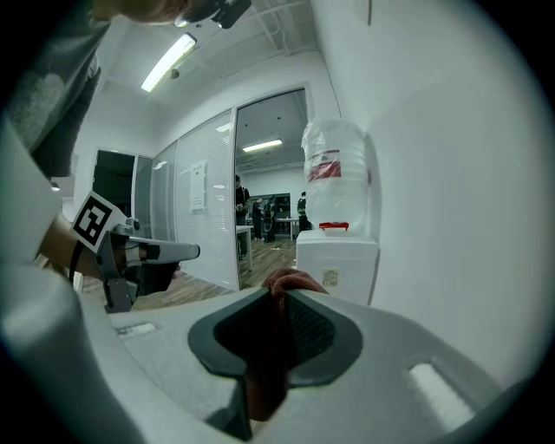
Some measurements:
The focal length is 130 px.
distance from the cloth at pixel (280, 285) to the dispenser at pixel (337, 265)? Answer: I'd say 0.372 m.
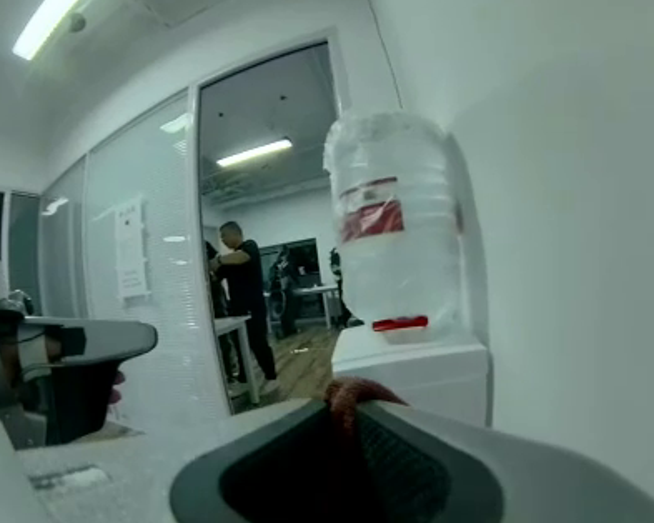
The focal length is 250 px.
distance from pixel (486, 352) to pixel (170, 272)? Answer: I'd say 1.610 m.
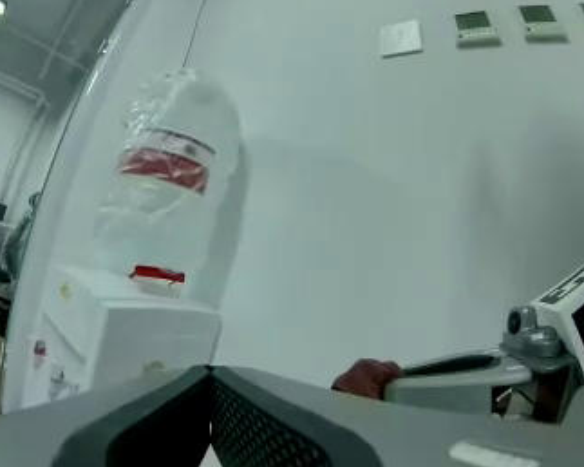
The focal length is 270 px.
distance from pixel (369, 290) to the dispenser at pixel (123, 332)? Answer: I'd say 0.393 m.
